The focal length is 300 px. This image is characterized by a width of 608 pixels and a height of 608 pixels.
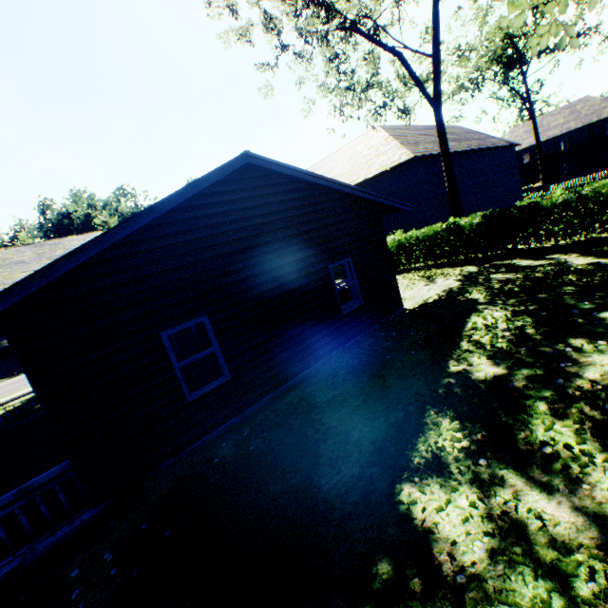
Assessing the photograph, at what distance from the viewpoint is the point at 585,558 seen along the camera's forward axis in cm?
228

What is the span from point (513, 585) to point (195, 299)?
20.6ft

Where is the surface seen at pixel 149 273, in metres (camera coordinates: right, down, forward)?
(-3.10, -0.62, 6.10)

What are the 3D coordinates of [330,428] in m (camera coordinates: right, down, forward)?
(0.43, 2.05, 4.98)

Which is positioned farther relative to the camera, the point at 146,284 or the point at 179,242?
the point at 179,242

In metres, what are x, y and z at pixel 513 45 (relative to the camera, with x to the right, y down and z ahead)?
(22.05, -27.25, 32.00)

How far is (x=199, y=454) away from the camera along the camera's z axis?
5906mm

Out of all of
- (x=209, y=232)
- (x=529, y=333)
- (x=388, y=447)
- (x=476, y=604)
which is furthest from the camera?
(x=209, y=232)

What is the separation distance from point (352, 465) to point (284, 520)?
1.08 meters

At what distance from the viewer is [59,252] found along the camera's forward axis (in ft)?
26.0

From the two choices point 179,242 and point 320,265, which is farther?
point 320,265

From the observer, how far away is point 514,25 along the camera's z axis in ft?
6.57

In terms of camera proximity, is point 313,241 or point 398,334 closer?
point 398,334

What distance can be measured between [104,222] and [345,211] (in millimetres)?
24068

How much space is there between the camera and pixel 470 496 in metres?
3.16

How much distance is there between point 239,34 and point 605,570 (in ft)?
64.8

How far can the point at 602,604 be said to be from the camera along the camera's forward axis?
2.05 m

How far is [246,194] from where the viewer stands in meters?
7.52

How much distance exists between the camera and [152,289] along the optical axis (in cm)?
612

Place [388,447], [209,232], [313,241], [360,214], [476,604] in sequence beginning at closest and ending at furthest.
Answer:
[476,604], [388,447], [209,232], [313,241], [360,214]

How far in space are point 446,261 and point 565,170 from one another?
52045 mm

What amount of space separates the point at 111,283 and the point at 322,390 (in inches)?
182

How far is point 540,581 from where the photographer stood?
2314mm
